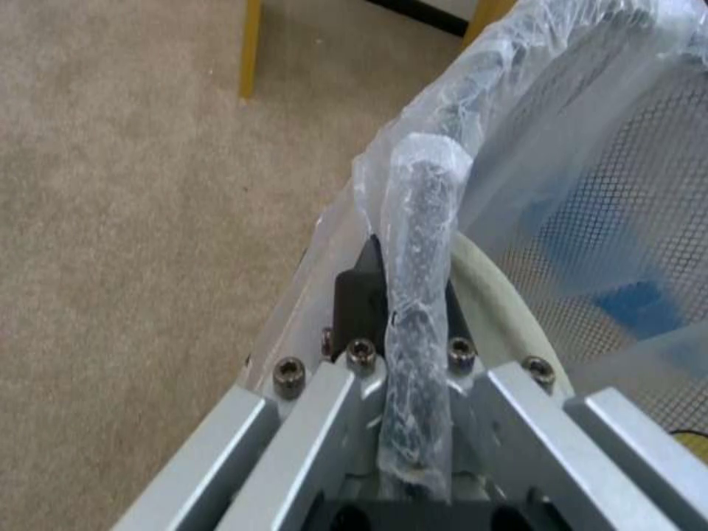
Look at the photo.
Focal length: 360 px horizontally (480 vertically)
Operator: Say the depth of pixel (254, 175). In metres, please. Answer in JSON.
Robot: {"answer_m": 0.609}
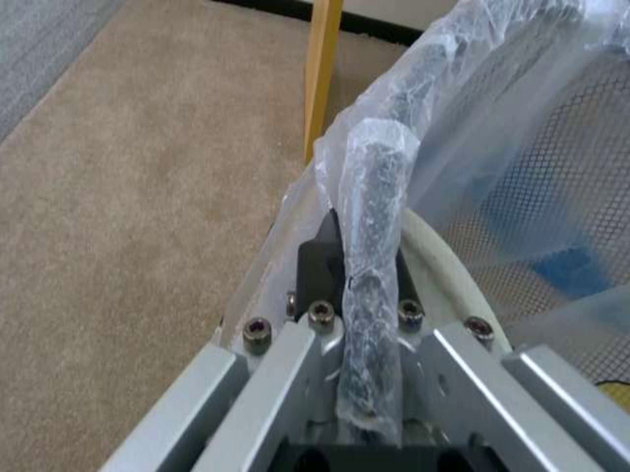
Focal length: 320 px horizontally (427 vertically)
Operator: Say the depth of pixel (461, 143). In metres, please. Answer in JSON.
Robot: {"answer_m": 0.158}
